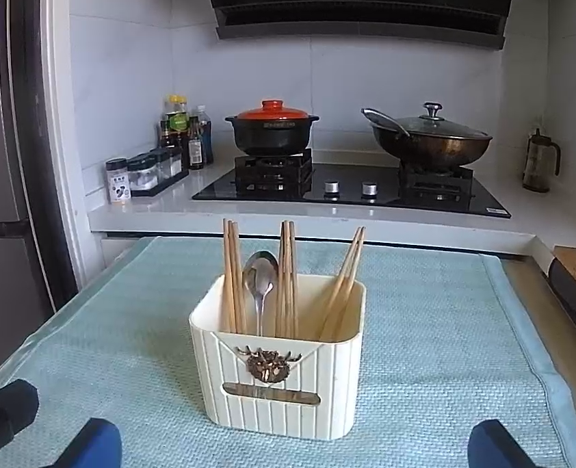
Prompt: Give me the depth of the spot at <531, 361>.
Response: 0.494 meters

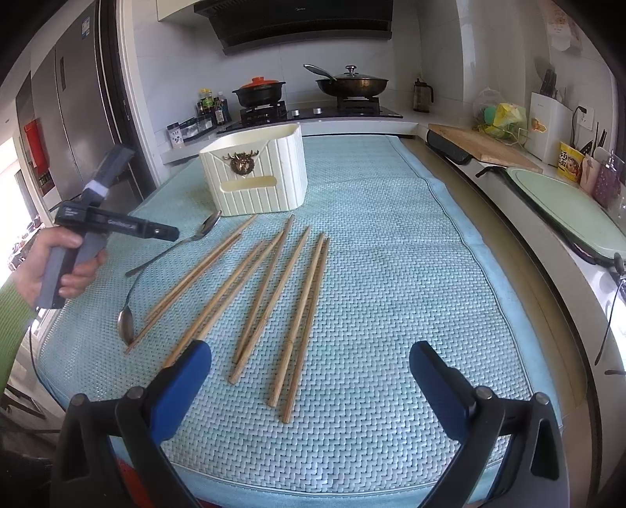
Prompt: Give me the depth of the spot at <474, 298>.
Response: 0.227 meters

